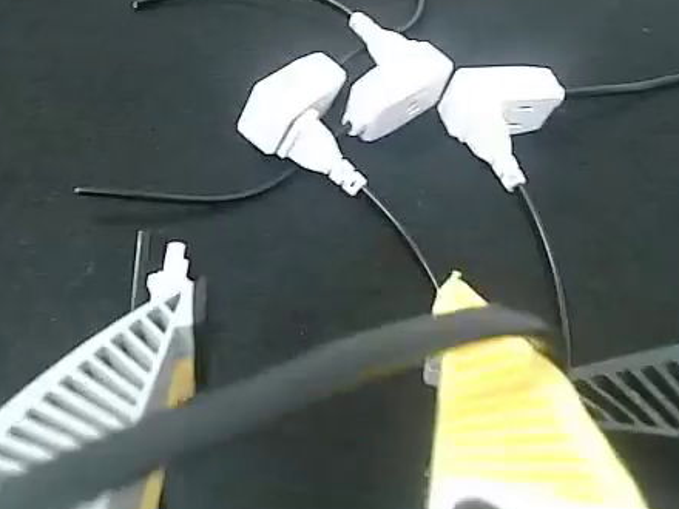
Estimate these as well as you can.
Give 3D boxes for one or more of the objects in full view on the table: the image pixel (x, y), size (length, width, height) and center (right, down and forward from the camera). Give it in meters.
1. white plug with cable: [281, 114], [0.056, 0.047, 0.033], [-0.009, -0.056, 0.297] m

